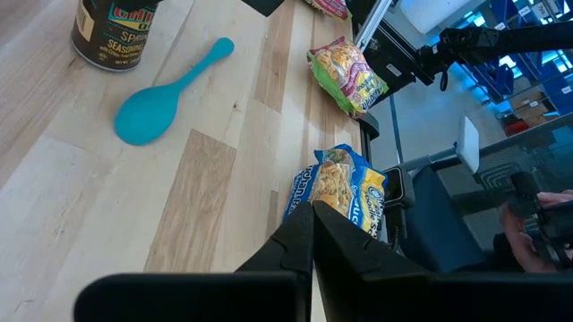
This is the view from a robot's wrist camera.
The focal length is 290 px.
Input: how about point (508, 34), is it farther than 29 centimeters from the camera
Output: yes
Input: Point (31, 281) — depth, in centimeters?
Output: 15.5 centimeters
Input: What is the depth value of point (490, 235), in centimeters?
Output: 122.3 centimeters
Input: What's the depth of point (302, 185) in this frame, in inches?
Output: 11.0 inches
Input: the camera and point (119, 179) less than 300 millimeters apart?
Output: yes
